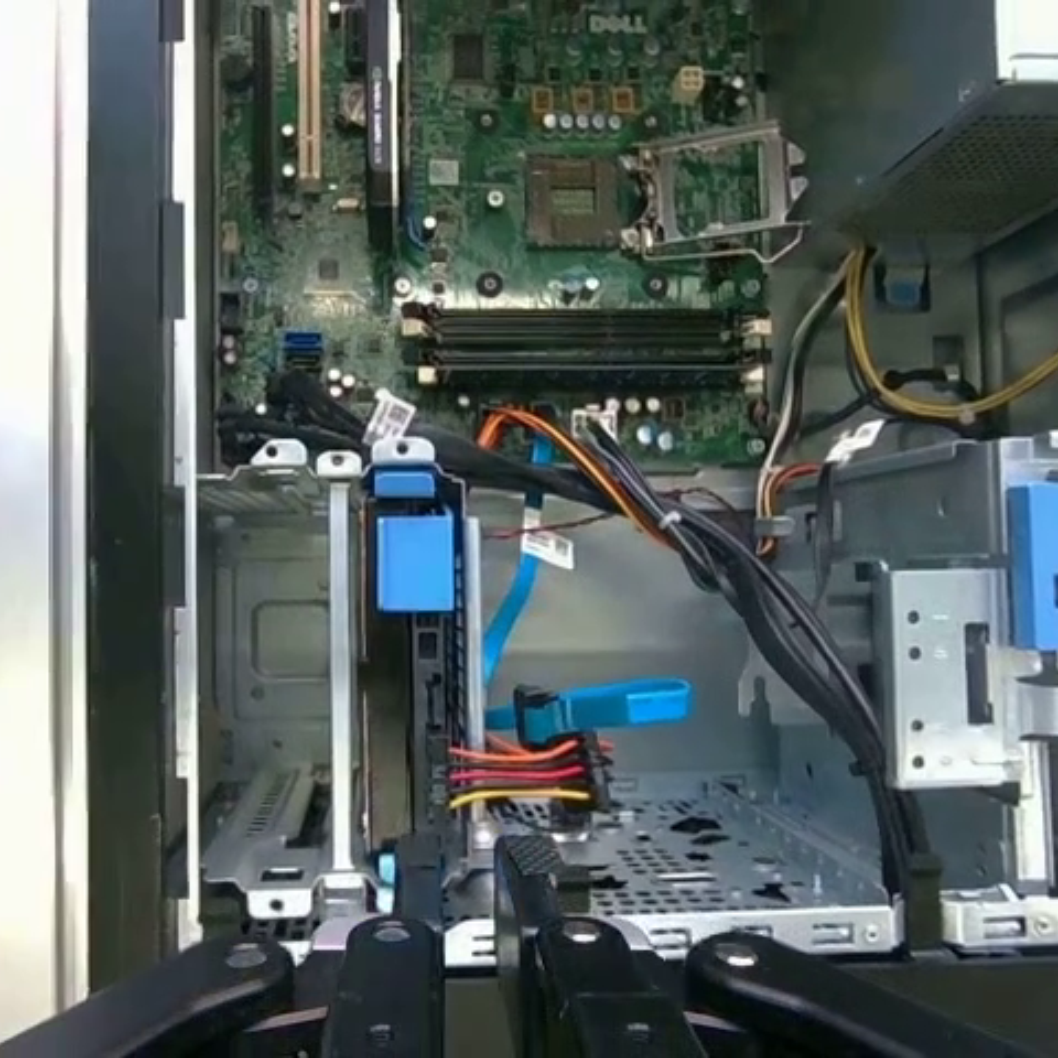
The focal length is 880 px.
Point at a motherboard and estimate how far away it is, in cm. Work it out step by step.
Location: (494, 203)
Edges: (221, 227), (780, 235)
Apparent size = √((780 - 221)² + (235 - 227)²) = 559 px
Physical size ≈ 24.2 cm
Distance = focal length · physical size / apparent size = 880 · 24.2 / 559 = 38.1 cm
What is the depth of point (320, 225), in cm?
38.6
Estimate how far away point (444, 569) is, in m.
0.243
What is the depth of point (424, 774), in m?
0.244
